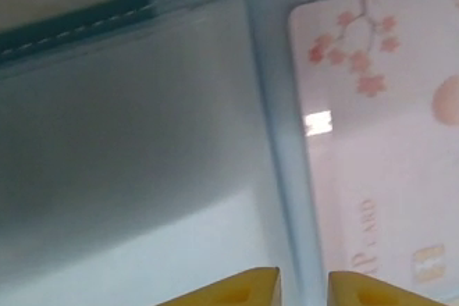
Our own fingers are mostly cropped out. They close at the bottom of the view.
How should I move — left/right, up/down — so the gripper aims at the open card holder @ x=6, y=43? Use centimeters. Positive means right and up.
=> (-5.7, 3.5)
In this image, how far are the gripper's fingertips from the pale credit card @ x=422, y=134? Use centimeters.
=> 4.8
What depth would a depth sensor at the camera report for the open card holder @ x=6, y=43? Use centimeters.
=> 10.4
